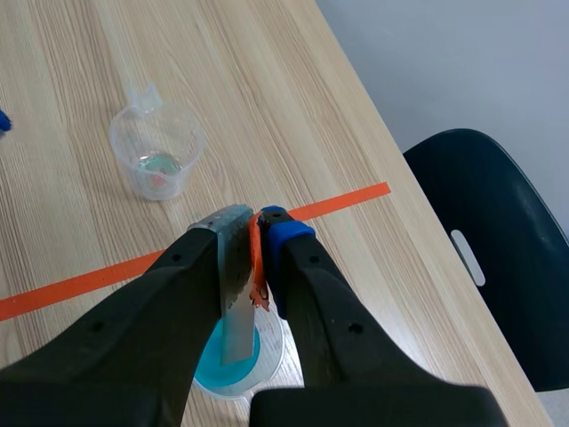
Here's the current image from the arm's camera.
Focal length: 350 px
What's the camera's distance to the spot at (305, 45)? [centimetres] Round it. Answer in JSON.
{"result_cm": 63}

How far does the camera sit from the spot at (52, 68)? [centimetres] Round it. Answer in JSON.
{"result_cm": 45}

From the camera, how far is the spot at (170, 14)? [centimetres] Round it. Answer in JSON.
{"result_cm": 55}

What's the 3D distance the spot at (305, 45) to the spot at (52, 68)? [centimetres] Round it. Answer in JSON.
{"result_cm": 40}

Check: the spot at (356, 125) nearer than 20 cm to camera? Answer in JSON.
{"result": false}

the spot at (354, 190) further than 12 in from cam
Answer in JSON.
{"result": true}

